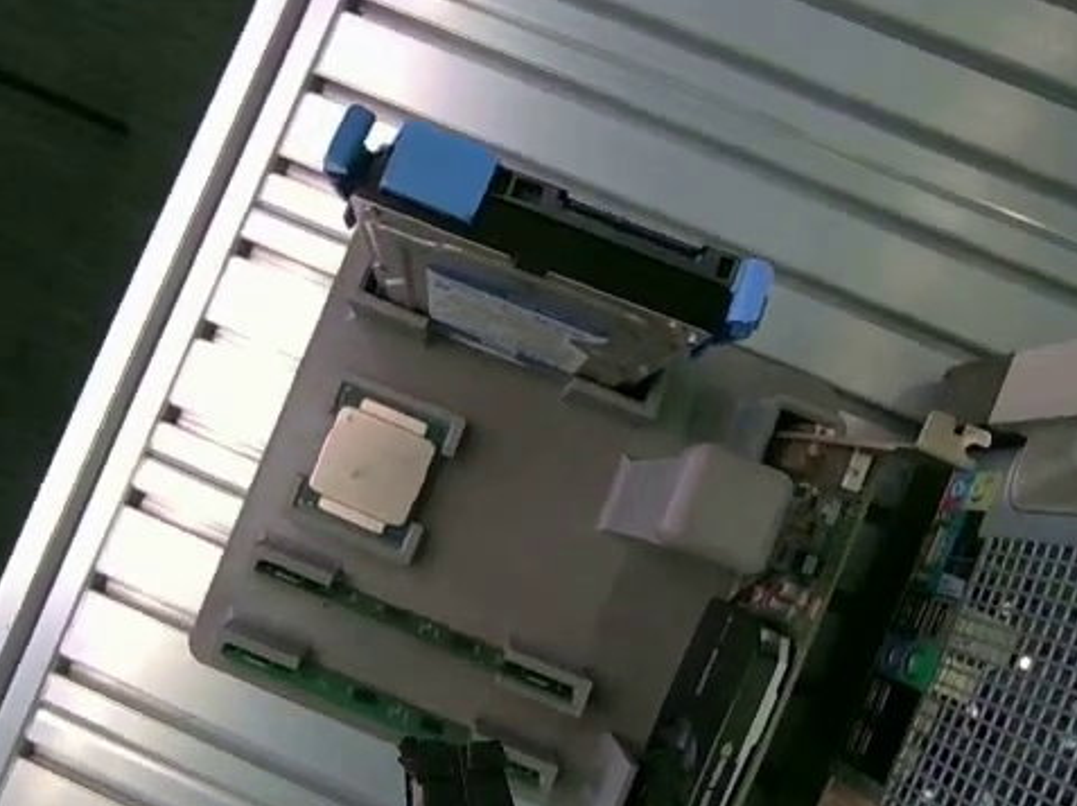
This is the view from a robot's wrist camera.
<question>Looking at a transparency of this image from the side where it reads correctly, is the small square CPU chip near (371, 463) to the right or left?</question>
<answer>left</answer>
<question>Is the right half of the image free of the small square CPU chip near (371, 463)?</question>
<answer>yes</answer>
